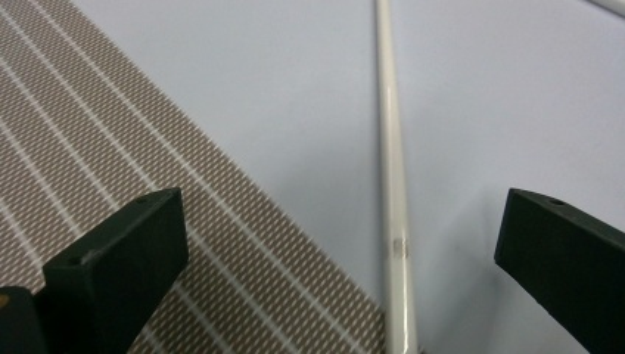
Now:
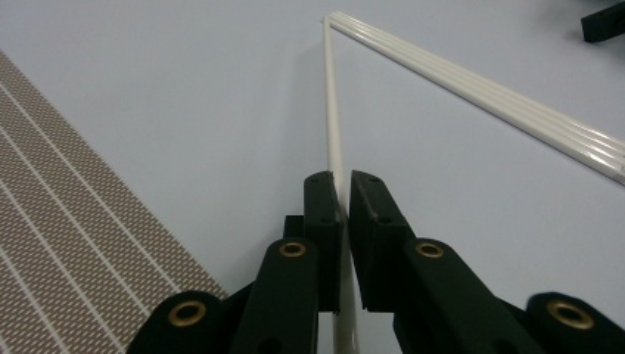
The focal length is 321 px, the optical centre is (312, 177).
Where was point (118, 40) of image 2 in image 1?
out of view
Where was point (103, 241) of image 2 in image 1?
[97, 104]
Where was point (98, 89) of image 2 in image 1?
out of view
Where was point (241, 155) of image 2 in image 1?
[248, 25]
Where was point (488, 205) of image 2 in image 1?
[541, 82]
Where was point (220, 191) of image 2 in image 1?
[224, 59]
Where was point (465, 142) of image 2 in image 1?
[516, 15]
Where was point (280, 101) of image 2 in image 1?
out of view
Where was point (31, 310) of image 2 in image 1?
[24, 165]
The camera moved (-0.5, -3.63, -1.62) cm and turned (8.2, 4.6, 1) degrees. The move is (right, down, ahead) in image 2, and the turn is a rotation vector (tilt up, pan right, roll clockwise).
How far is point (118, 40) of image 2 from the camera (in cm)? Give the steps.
Same point in image 1: out of view, so can't triangulate
Estimated depth ≈ 21.6 cm
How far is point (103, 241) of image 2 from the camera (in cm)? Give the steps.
Same point in image 1: (97, 104)
Lens distortion: small
Corrected for the turn = (97, 104) rotated by (-8.2, -4.6, -1) degrees = (62, 152)
Shift in y = 152 - 241 = -89 px
Pixels from centre = 152 - 177 = -25 px
Depth = (focal length * move down - pixels from centre * move ahead) / shift = (321 * (-3.63) - (-25) * (-1.62)) / (-89) = (-1165.23 - 40.5) / (-89) = -1205.73 / (-89) = 13.5 cm
